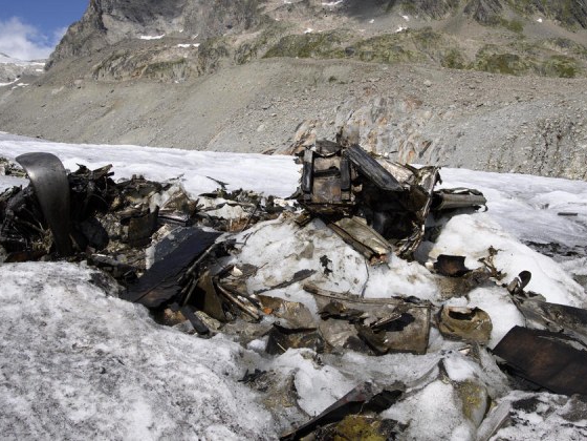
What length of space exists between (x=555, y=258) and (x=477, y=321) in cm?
388

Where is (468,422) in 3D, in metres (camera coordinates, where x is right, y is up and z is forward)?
(1.28, -1.48, 3.13)

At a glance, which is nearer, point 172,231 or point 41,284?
point 41,284

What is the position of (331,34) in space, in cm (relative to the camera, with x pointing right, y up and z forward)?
(449, 2170, 4985)

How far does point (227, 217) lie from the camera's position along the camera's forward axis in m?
8.06

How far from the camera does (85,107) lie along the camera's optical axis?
175 ft

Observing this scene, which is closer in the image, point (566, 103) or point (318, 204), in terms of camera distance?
point (318, 204)

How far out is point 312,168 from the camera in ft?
20.8

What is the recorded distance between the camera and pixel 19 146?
53.2ft

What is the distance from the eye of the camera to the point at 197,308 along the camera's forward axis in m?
4.92

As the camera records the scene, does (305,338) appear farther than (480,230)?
No

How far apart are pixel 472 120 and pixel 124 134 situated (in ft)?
108

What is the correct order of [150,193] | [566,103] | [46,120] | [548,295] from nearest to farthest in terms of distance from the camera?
[548,295]
[150,193]
[566,103]
[46,120]

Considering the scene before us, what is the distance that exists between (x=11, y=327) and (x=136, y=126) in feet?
139

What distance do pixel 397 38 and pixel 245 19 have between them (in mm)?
39916

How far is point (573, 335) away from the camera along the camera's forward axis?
4273 mm

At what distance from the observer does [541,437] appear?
273cm

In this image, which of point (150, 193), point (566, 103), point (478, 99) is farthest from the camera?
point (478, 99)

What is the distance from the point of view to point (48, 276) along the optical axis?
15.2 ft

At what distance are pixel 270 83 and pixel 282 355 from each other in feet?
123

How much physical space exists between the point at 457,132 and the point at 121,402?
2273cm

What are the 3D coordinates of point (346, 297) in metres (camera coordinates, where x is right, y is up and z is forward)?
(0.63, -0.91, 5.02)

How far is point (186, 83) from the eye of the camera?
48.8 m
